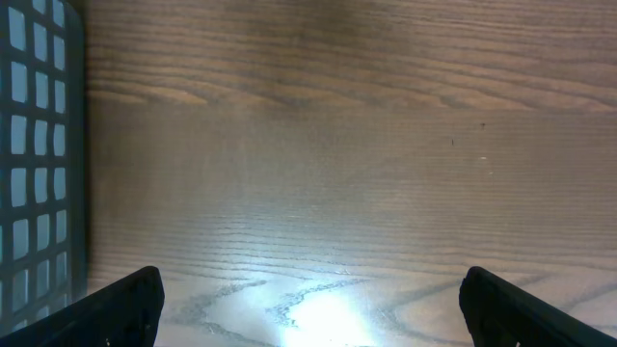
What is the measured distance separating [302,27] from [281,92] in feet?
0.228

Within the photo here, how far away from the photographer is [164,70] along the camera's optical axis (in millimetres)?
314

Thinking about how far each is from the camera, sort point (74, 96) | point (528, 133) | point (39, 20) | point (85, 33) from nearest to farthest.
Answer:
point (39, 20)
point (74, 96)
point (85, 33)
point (528, 133)

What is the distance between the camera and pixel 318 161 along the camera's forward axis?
0.324 m

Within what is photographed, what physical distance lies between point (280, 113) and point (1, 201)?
0.222 metres

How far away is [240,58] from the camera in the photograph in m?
0.317

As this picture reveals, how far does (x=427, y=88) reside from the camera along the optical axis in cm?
32.7

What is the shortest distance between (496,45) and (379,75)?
132mm

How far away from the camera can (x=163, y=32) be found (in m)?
0.313

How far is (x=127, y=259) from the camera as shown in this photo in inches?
12.51

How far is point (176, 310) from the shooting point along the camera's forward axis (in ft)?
1.054

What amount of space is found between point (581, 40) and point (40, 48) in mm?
510

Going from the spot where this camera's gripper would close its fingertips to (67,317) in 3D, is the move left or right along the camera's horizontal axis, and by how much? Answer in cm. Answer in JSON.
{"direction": "left", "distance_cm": 5.0}

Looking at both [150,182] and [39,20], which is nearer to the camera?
[39,20]

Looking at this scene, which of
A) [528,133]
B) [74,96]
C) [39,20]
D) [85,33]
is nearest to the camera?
[39,20]

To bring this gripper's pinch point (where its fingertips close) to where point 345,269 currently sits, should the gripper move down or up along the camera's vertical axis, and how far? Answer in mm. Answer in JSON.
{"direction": "down", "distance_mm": 66}

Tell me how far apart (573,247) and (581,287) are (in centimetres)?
4.6

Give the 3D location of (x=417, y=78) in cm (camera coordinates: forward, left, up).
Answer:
(32.7, -11.2, 10.0)

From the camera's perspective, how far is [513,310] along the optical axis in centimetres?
7.1

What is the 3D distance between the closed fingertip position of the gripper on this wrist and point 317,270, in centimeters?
24.1

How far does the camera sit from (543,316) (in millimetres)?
64

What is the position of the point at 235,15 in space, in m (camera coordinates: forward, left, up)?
(0.316, 0.077, 0.161)

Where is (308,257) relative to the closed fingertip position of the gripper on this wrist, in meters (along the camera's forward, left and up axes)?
(0.231, 0.002, -0.054)

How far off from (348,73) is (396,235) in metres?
0.176

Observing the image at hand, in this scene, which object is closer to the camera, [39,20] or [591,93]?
[39,20]

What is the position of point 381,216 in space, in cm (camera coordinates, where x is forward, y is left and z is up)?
(32.8, -7.3, -4.4)
